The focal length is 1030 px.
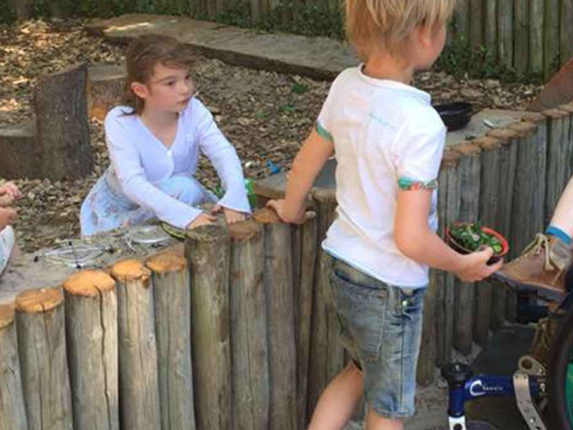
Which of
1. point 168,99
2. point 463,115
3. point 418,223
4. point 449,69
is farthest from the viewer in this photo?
point 449,69

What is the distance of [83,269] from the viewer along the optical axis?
3225mm

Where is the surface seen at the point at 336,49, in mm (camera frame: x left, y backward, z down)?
(-399, -8129, -1301)

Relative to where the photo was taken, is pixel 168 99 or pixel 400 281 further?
pixel 168 99

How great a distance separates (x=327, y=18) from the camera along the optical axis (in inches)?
335

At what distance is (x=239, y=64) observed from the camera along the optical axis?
26.9ft

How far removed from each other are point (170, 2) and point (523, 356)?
7.42 m

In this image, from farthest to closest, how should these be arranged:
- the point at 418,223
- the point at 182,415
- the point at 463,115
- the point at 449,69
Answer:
the point at 449,69 → the point at 463,115 → the point at 182,415 → the point at 418,223

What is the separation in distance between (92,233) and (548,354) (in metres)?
1.74

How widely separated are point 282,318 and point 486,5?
499 centimetres

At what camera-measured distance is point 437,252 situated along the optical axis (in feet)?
7.74

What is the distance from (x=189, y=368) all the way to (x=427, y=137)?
921mm

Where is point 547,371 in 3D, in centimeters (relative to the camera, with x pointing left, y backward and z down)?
(-71, -274, 43)

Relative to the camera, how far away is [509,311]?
3.91 meters

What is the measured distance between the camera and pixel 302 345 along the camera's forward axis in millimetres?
3123

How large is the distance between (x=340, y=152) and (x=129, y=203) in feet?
4.81

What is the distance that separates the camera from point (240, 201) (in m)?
3.43

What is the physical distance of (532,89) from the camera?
721 cm

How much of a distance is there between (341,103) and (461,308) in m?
1.38

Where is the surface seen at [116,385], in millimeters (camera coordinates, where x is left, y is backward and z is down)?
(417, -2591, 422)

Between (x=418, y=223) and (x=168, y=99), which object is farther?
(x=168, y=99)

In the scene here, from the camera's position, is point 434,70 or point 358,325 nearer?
point 358,325

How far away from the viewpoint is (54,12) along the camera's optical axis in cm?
1031
